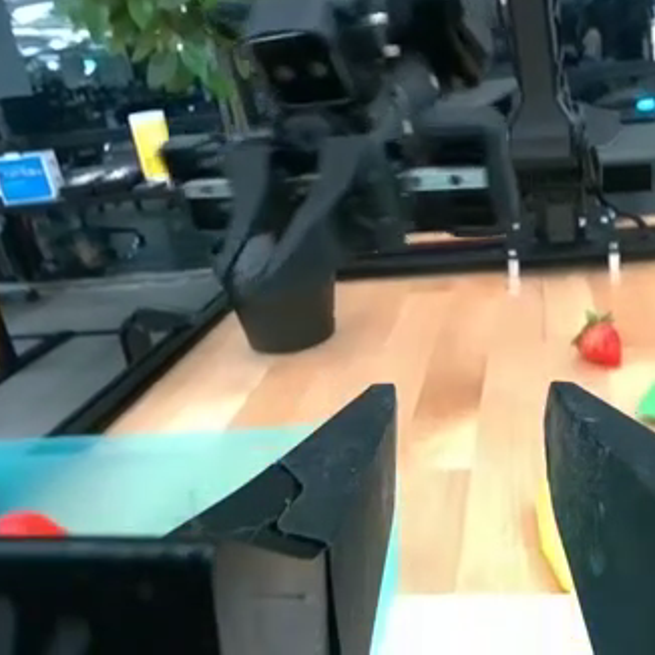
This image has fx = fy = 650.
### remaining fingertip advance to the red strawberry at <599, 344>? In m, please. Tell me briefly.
Looks like 0.364 metres.

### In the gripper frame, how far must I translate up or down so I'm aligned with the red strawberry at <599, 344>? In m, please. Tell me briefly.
You'd move 0.148 metres down.

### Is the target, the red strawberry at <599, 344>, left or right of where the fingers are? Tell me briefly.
Easy: right.

